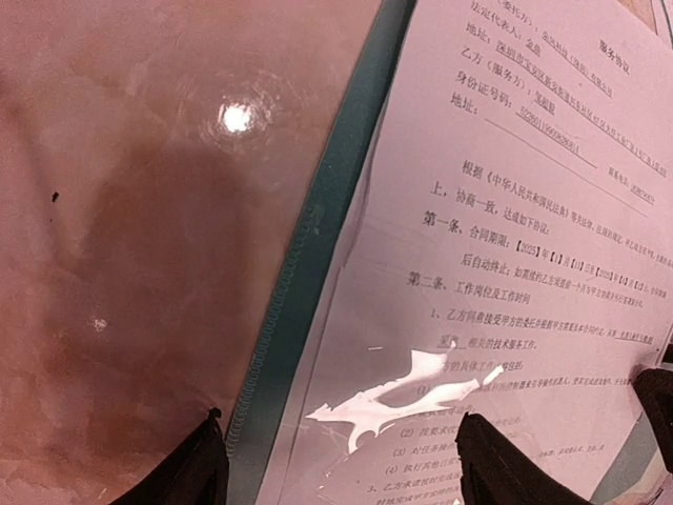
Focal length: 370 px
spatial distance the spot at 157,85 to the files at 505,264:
11.6 cm
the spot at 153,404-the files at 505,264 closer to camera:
the spot at 153,404
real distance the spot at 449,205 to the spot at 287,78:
5.7 cm
